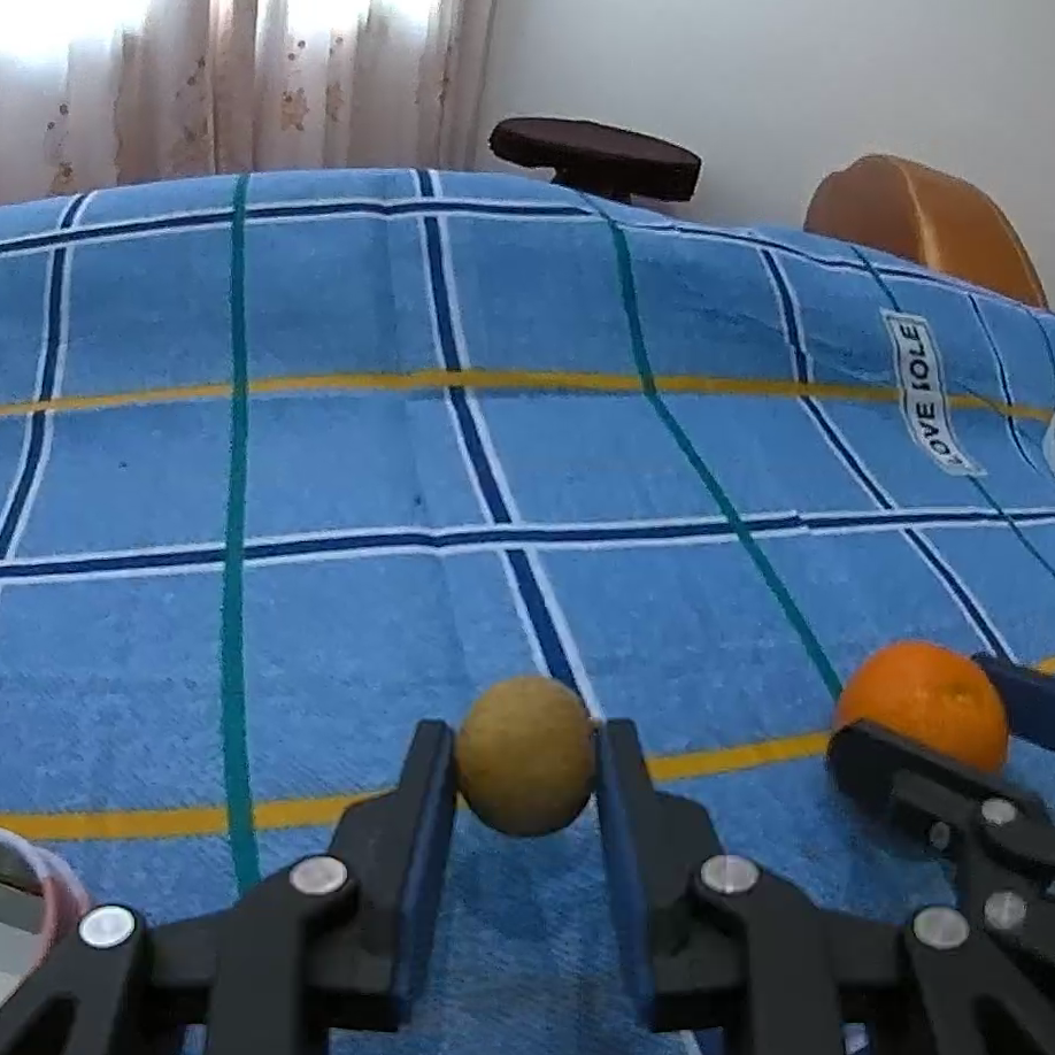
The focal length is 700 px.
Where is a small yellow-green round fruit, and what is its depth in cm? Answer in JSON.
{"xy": [524, 754], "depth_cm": 10.8}
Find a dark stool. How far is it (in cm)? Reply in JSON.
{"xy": [597, 151], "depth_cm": 163.2}
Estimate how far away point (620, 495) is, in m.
0.224
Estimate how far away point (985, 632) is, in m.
0.204
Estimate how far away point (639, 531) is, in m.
0.214
